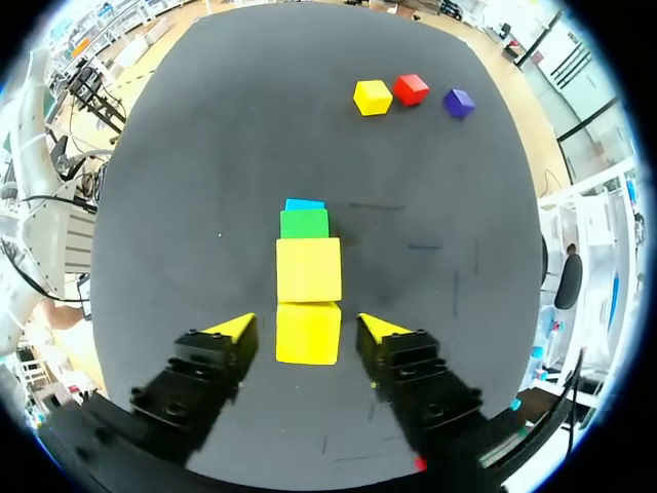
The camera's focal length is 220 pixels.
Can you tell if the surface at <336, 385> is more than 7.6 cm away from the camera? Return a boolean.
True
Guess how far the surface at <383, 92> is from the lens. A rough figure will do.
It's about 19 cm away.
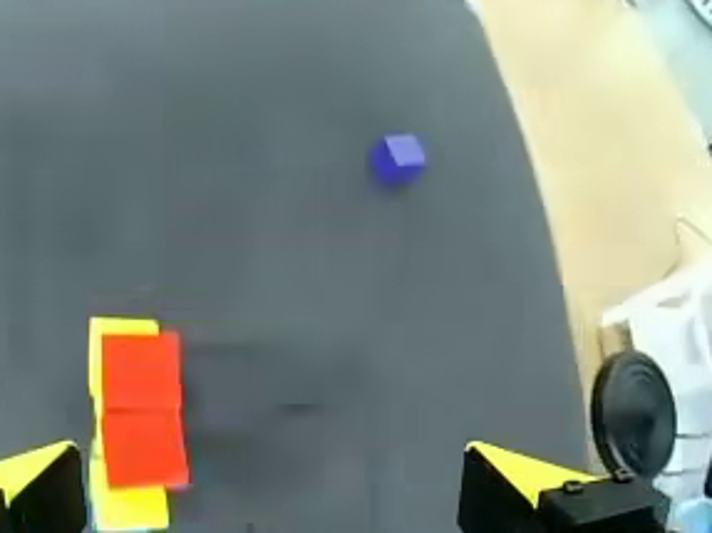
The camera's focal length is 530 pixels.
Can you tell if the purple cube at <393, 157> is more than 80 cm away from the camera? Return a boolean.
False
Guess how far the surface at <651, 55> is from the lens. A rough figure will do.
It's about 288 cm away.
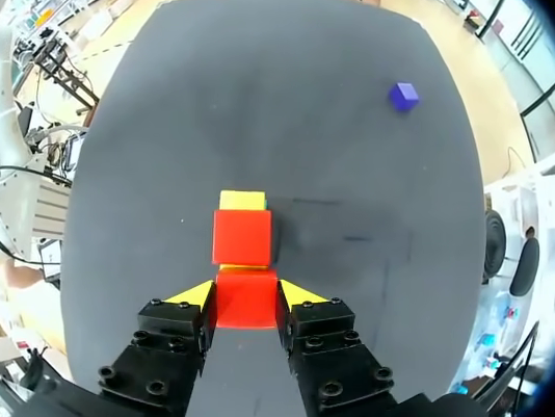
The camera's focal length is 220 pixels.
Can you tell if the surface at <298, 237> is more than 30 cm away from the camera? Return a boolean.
False
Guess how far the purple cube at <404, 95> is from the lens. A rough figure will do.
It's about 24 cm away.
